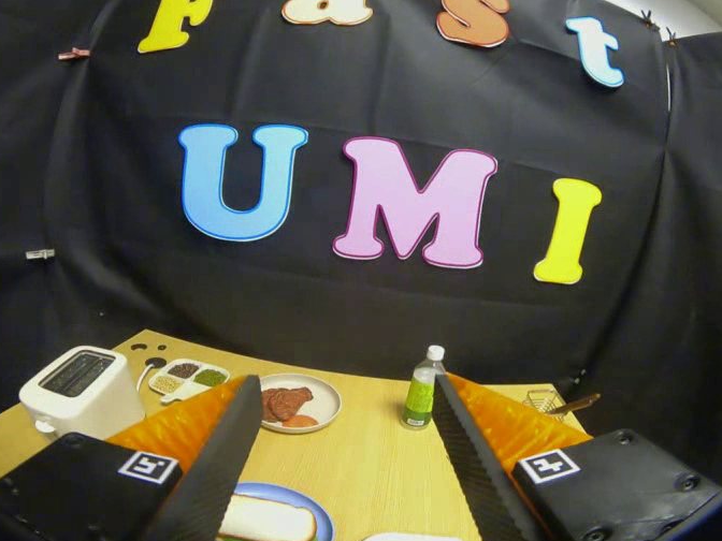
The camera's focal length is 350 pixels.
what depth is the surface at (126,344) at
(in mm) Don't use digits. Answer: seven hundred sixty millimetres
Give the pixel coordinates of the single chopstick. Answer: no single chopstick in this image
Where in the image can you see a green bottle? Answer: (421,390)
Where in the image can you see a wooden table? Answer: (367,468)
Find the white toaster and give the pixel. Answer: (81,392)
